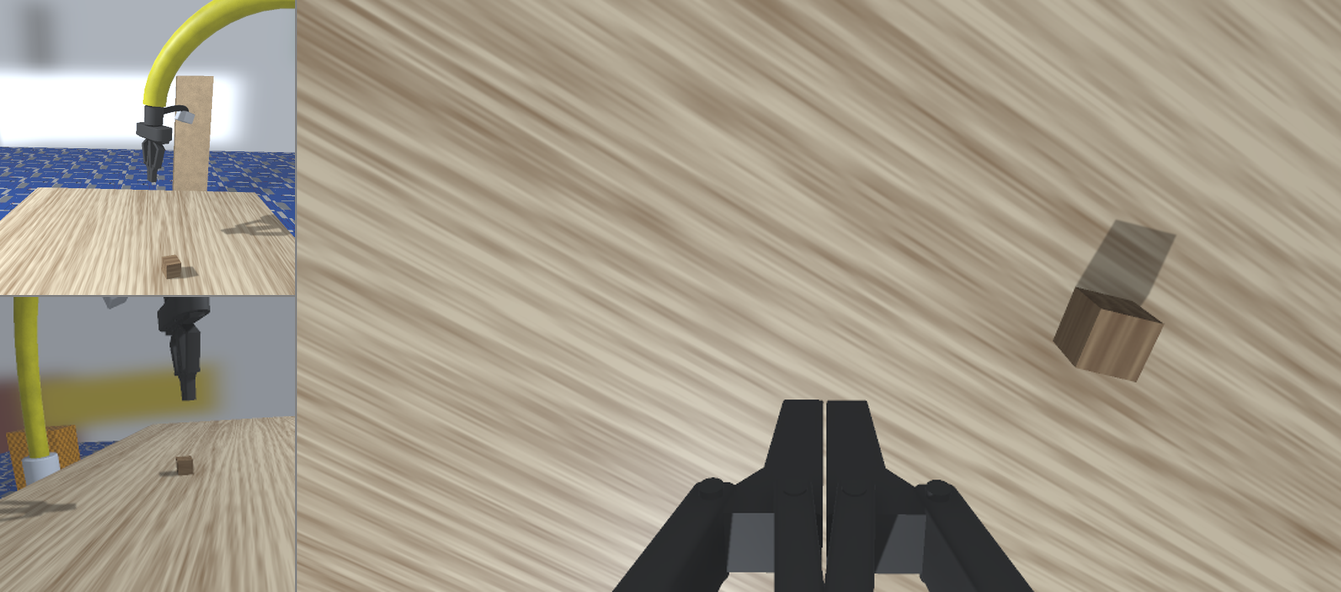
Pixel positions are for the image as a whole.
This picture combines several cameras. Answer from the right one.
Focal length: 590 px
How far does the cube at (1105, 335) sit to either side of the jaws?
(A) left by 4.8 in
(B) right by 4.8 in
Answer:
(B)
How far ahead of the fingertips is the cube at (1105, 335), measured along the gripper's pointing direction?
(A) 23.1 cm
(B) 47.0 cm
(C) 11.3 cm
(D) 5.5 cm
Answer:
(C)
